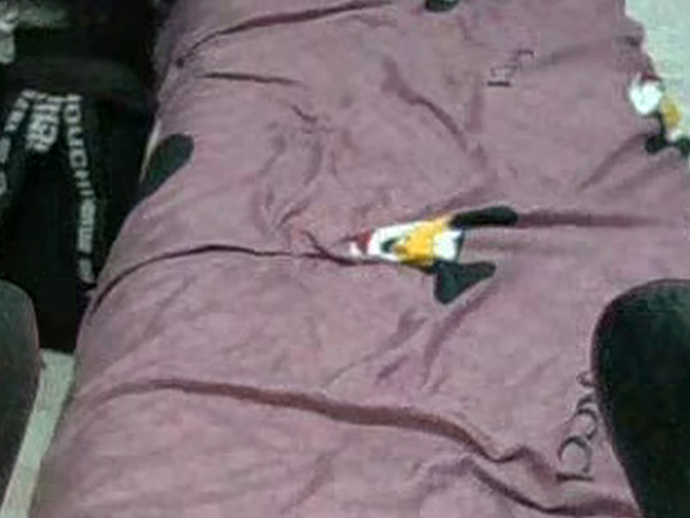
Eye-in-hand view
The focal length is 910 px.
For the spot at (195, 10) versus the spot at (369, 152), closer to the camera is the spot at (369, 152).
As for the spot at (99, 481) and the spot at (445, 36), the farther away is the spot at (445, 36).
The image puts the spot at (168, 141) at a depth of 81 centimetres.
